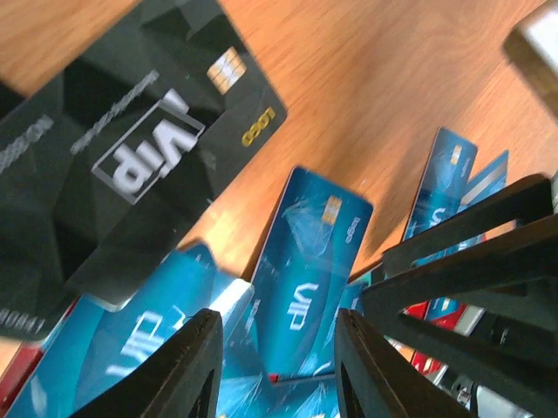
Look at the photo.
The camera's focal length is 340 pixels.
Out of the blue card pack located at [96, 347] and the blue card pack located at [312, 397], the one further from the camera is the blue card pack located at [312, 397].
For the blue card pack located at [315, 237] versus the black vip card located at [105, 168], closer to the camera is the black vip card.
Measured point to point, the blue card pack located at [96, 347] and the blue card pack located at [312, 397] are 113 mm apart.
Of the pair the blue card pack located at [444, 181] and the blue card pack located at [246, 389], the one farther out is the blue card pack located at [444, 181].
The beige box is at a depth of 119 mm.
